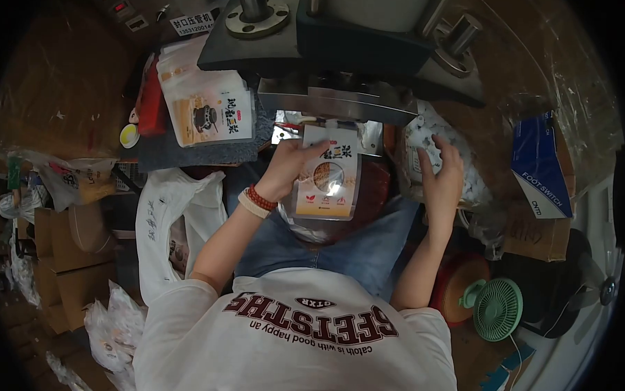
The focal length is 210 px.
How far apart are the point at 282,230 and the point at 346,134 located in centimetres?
31.9

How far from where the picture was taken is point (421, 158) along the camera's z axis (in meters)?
0.297

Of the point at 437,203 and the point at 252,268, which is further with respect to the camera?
the point at 252,268

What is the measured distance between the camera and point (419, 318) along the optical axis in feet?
0.920

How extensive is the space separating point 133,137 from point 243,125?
29.5 cm

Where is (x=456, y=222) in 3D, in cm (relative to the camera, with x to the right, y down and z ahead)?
(67.1, 11.9, 82.5)

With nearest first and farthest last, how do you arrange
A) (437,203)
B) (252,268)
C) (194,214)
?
(437,203) < (252,268) < (194,214)

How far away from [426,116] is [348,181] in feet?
0.719

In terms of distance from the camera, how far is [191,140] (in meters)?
0.374

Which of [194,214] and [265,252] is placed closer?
[265,252]

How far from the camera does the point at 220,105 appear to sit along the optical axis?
361 mm

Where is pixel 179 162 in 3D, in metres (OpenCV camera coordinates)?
(-0.277, -0.071, 0.378)

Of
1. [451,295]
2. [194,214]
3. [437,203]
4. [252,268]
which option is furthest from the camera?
[451,295]

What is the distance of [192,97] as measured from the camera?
0.345 meters

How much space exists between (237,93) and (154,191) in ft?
1.011

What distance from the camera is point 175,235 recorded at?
1.796ft

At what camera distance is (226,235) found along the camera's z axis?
317 mm

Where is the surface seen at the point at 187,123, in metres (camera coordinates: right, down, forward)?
(-0.250, -0.148, 0.361)

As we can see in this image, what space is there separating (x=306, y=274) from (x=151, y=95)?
0.503 metres

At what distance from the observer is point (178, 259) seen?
0.602 metres

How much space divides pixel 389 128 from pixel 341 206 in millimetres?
191

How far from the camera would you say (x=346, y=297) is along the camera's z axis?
29.7 centimetres
